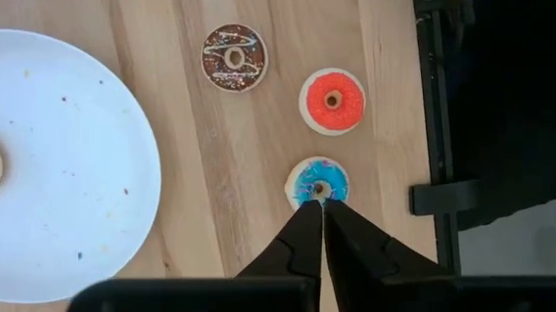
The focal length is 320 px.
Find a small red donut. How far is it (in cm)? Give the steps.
Position in the image: (331, 93)
Opposite edges: (331, 68), (331, 135)
Size in the image = 135 - 68 = 67 px
Actual size ≈ 4.9 cm
Depth = focal length · actual size / size in the image = 320 · 4.9 / 67 = 23.4 cm
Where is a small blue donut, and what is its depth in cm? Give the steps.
Position in the image: (318, 181)
Opposite edges: (285, 186), (347, 176)
Size in the image = √((347 - 285)² + (186 - 176)²) = 63 px
Actual size ≈ 4.8 cm
Depth = focal length · actual size / size in the image = 320 · 4.8 / 63 = 24.4 cm
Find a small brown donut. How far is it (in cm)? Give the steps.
Position in the image: (233, 47)
Opposite edges: (234, 24), (234, 91)
Size in the image = 91 - 24 = 67 px
Actual size ≈ 4.7 cm
Depth = focal length · actual size / size in the image = 320 · 4.7 / 67 = 22.4 cm
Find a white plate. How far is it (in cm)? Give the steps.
Position in the image: (64, 220)
Opposite edges: (67, 44), (67, 296)
Size in the image = 296 - 44 = 252 px
Actual size ≈ 18.3 cm
Depth = focal length · actual size / size in the image = 320 · 18.3 / 252 = 23.2 cm
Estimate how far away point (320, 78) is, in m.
0.231
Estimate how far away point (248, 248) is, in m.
0.263
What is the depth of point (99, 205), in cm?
24.6
